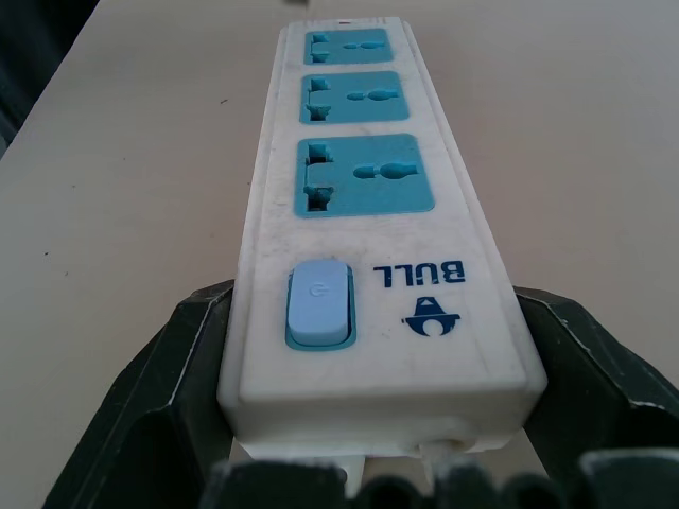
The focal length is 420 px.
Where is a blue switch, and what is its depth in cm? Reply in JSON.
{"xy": [321, 285], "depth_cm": 7.8}
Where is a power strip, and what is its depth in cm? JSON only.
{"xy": [378, 339], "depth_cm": 7.5}
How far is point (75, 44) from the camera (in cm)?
28.0
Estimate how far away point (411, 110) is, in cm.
12.7
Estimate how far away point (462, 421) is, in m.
0.074
